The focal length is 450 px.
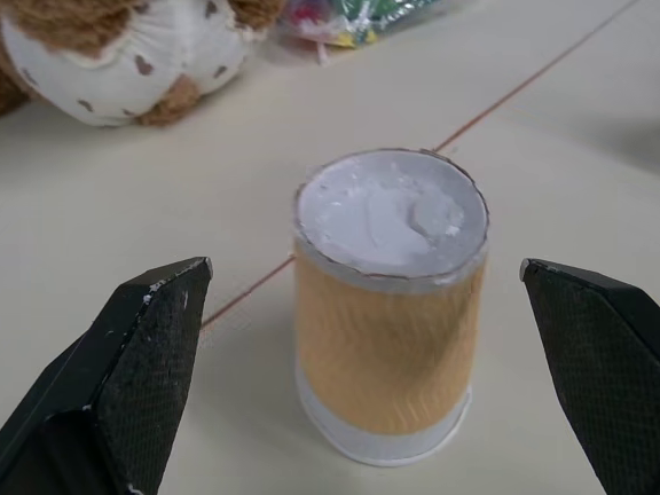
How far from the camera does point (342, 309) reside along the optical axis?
11.7cm

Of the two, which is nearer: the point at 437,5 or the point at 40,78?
the point at 40,78

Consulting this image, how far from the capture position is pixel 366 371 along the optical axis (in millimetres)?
127

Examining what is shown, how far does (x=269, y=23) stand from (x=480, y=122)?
152mm

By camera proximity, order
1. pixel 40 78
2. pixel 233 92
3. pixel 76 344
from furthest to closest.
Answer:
pixel 233 92
pixel 40 78
pixel 76 344

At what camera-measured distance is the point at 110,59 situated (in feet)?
0.80

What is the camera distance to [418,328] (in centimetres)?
11.6

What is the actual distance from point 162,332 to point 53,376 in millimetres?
18

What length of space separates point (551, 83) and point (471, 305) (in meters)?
0.26

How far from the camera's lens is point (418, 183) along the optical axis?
12.8cm

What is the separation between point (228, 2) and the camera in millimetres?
269

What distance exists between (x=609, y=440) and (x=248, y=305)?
149 millimetres

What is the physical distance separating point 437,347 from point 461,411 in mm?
50

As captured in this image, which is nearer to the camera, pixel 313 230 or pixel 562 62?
pixel 313 230

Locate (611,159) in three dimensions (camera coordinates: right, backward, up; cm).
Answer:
(15.9, -25.5, 5.0)

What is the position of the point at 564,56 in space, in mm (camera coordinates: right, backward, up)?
(179, -343, 146)

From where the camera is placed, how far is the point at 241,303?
7.85 inches

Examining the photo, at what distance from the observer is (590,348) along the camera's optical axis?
0.08 meters

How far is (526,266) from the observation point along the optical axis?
0.344 feet

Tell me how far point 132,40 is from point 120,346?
0.24 metres

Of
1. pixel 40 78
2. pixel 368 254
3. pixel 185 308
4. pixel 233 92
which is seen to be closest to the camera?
pixel 185 308

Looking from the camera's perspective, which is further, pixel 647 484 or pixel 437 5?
pixel 437 5

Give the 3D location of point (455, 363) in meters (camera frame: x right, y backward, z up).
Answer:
(0.037, -0.133, -0.034)
